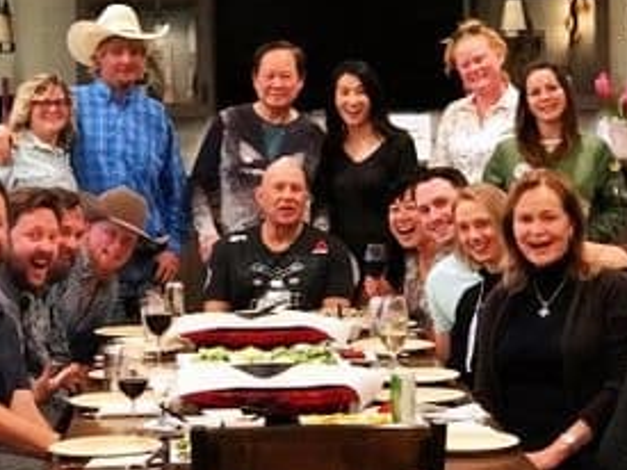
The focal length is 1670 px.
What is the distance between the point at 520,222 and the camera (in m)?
3.56

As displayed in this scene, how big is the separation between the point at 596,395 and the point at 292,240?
1618 millimetres

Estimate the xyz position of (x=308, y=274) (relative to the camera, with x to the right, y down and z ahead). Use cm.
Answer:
(-1, 12, 491)

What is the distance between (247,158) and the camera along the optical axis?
5.41m

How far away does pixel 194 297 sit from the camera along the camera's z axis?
6.58m

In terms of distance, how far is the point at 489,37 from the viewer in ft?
17.6

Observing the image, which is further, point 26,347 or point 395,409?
point 26,347

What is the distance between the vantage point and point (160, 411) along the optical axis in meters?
3.28

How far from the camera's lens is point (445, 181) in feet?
15.1

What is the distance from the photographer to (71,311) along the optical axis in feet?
15.1

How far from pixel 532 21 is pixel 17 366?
598cm

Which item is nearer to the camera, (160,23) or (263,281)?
(263,281)

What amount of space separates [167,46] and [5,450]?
5775 millimetres

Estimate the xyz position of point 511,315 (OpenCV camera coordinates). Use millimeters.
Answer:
(417, 170, 3577)

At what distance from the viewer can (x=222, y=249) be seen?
504 centimetres

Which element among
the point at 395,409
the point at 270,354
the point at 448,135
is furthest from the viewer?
the point at 448,135

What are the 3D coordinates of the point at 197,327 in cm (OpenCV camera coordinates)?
(-29, 23, 421)

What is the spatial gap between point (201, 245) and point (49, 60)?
12.8 feet

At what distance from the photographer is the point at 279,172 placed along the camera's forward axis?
479cm

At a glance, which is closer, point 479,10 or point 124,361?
point 124,361

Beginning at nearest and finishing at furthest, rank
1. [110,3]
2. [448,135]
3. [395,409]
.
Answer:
[395,409] → [448,135] → [110,3]

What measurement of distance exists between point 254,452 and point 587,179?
2.59 meters

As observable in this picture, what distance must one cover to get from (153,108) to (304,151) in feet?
2.19
